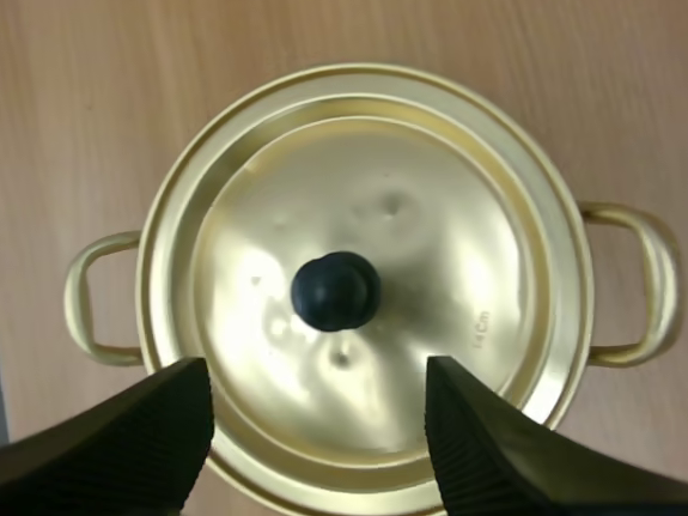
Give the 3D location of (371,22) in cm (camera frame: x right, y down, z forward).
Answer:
(1.5, -12.5, 24.5)

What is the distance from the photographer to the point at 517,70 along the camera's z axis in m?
0.23

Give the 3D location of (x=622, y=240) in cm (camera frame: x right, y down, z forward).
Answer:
(13.4, -0.9, 21.6)

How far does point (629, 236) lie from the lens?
8.47 inches

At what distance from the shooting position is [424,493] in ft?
0.55

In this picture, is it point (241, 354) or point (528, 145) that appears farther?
point (241, 354)

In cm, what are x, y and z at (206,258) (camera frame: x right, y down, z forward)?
(-5.5, 0.0, 18.9)

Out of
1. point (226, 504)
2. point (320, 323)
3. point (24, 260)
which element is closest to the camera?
point (320, 323)

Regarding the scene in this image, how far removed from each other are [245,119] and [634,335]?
20.2cm

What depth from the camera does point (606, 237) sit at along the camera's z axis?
8.57 inches

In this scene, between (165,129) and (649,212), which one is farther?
(165,129)

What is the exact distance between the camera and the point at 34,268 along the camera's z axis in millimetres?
301

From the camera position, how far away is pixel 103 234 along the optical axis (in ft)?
0.94

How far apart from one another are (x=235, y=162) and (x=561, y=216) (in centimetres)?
12.4

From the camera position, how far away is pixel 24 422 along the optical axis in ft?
1.00

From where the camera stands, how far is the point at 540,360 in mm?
156

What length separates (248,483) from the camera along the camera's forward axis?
0.18 meters

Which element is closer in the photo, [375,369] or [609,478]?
[609,478]

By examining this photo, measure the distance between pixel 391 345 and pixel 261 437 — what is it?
0.07 m

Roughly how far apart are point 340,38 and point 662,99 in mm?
163

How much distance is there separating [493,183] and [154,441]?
13.0 centimetres

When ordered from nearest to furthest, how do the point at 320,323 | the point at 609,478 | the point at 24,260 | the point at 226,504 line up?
the point at 609,478 < the point at 320,323 < the point at 226,504 < the point at 24,260

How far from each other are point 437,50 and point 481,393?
0.20 m
